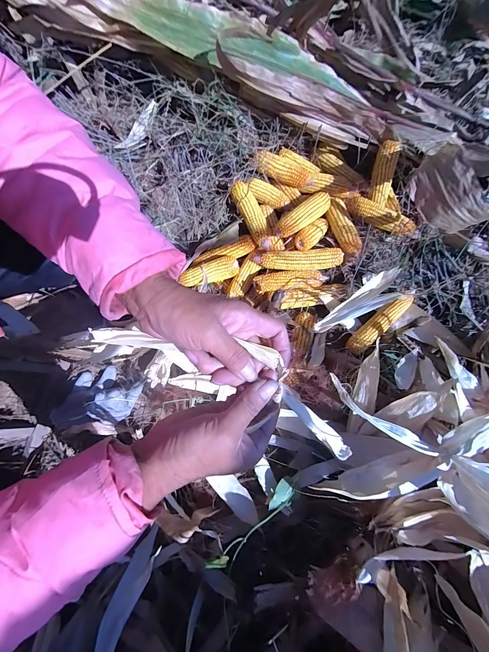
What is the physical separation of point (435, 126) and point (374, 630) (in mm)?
1049

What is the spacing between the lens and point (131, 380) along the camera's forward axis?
61.6cm

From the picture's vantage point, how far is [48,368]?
616mm

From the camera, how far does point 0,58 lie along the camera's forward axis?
22.3 cm

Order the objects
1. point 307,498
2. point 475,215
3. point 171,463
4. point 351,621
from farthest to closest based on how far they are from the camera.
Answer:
point 307,498 → point 475,215 → point 351,621 → point 171,463

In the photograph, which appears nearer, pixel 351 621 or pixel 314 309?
pixel 351 621

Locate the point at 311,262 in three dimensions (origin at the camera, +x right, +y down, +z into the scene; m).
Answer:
(0.166, -0.156, 0.675)

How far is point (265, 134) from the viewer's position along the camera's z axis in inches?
28.12

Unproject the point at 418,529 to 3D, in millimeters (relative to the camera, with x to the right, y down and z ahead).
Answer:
(300, 353, 474)

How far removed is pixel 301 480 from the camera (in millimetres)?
560

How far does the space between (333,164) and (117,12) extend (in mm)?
605

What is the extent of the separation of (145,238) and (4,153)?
0.13 metres

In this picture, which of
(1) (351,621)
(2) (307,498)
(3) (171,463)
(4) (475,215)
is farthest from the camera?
(2) (307,498)

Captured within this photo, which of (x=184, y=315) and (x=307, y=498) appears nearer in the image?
(x=184, y=315)

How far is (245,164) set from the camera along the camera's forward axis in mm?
715

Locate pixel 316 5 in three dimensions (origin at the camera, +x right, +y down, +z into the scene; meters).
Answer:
(0.149, -0.661, 0.565)

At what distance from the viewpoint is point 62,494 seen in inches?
7.26

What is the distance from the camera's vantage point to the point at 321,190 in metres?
0.72

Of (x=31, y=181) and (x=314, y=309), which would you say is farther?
(x=314, y=309)

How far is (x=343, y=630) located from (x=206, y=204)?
0.90 metres

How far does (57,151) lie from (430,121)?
0.87 meters

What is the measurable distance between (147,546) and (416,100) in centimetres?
123.2

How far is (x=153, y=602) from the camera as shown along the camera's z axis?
0.54m
